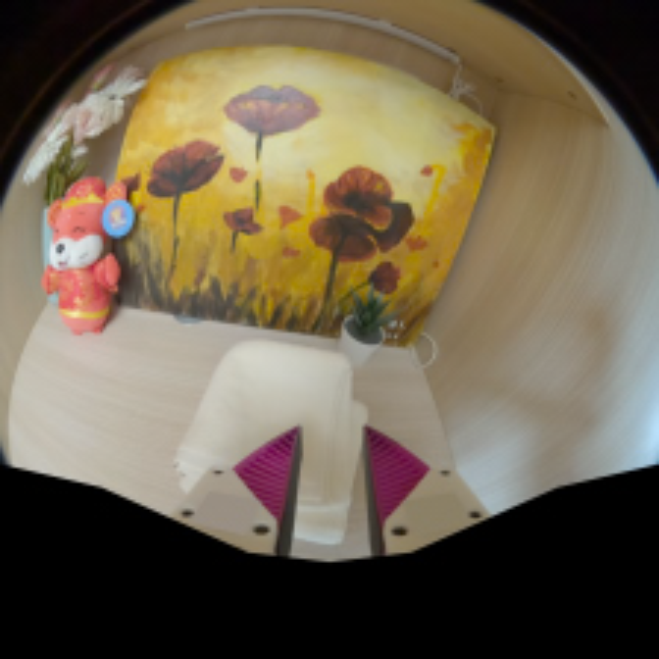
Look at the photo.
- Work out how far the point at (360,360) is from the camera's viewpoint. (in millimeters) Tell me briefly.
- The point at (360,360) is at a depth of 346 millimeters.
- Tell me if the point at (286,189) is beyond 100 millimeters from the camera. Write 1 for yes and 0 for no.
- 1
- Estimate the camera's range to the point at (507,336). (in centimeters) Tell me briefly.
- Relative to the camera, the point at (507,336) sits at a depth of 24.1 centimeters.
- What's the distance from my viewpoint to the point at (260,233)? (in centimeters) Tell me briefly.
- The z-distance from the camera to the point at (260,233) is 28.1 centimeters.
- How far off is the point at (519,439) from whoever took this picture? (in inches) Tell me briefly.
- Along the camera's viewing axis, the point at (519,439) is 7.7 inches out.
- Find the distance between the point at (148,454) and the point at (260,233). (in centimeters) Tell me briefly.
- The distance of the point at (148,454) from the point at (260,233) is about 28.0 centimeters.
